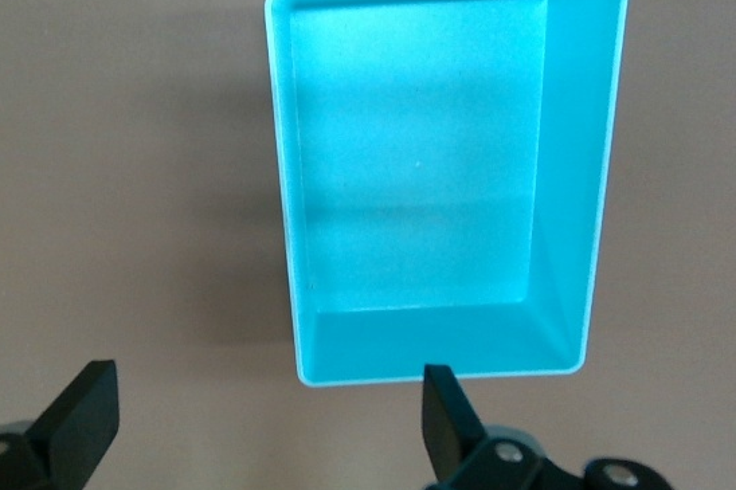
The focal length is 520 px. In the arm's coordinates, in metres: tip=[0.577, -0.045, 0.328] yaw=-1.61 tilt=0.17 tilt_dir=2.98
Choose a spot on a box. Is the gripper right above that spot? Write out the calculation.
Box: pixel (575, 159)
Where the gripper would land: (300, 157)
Gap right in the image ≈ 0.223 m
Gap up in the image ≈ 0.007 m
Image right, in the arm's axes = (cos(yaw), sin(yaw)) = (cos(-1.61), sin(-1.61)) = (-0.039, -0.999)
Image up, in the arm's axes = (-sin(yaw), cos(yaw)) = (0.999, -0.039)
Move = gap right × image right + gap up × image up = 0.223 × (-0.039, -0.999) + 0.007 × (0.999, -0.039) = (-0.002, -0.223) m
New position = tip + move = (0.577, -0.045) + (-0.002, -0.223) = (0.575, -0.268) m
Distance to move = √((-0.002)² + (-0.223)²) = 0.223 m
Lined up (within 0.02 m)? 0.223 ≥ 0.02, so no
